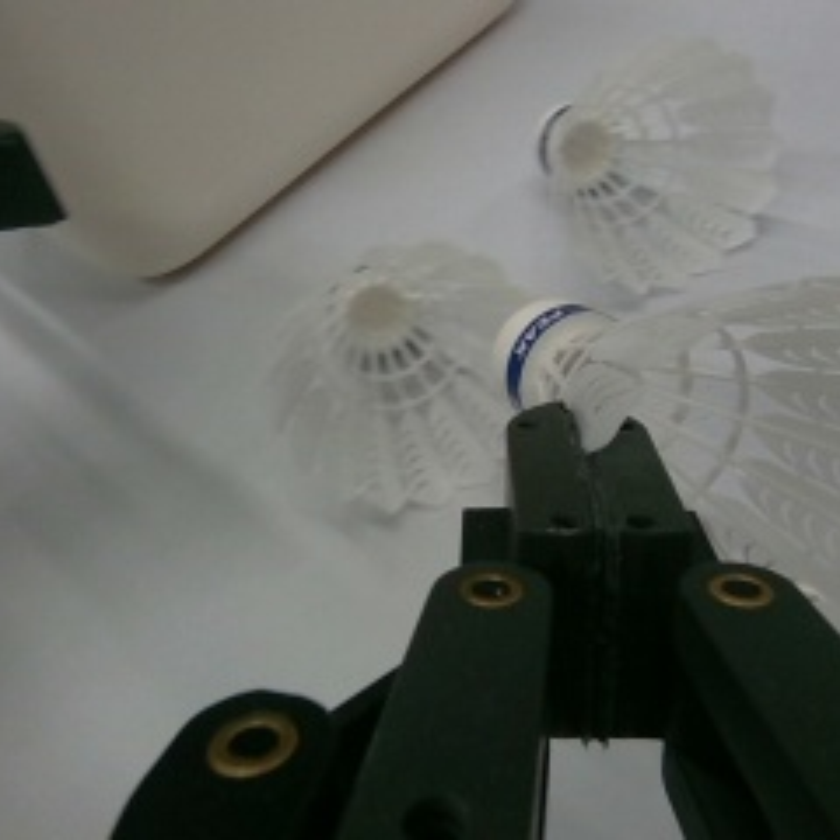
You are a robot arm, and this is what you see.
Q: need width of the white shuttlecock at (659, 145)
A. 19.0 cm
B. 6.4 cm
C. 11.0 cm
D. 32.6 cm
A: B
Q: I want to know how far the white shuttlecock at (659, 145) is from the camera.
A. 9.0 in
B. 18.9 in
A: A
